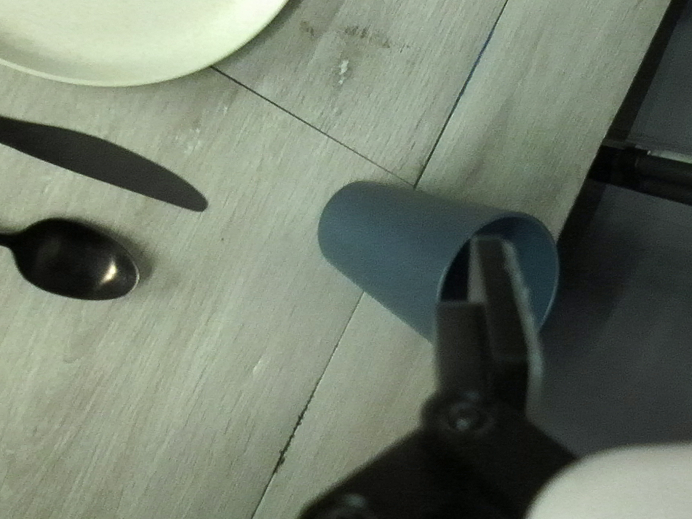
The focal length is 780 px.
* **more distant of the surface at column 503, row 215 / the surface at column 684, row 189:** surface at column 684, row 189
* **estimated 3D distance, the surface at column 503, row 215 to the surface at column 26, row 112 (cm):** 25.3
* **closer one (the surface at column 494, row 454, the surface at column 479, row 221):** surface at column 494, row 454
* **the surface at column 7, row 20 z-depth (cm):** 40.1
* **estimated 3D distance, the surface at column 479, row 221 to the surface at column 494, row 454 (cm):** 31.1
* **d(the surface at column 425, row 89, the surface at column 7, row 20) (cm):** 26.3
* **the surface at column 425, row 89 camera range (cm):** 54.5
